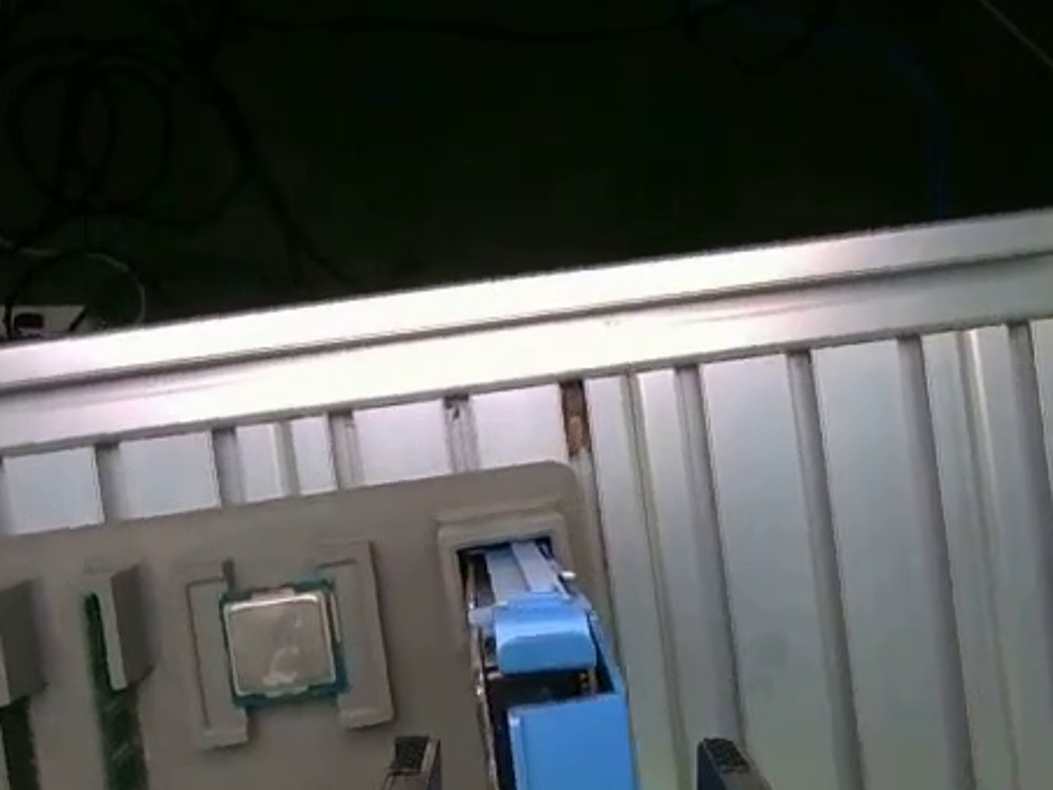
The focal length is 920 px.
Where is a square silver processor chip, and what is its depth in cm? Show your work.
Location: (280, 637)
Edge pixels: (229, 651), (333, 637)
Size in the image = sqrt((333 - 229)**2 + (651 - 637)**2) = 105 px
Real size ~ 3.4 cm
Distance from the camera = focal length * real size / size in the image = 920 * 3.4 / 105 = 29.8 cm
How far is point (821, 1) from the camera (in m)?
1.151
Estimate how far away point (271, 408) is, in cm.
31.3
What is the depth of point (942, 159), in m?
1.167
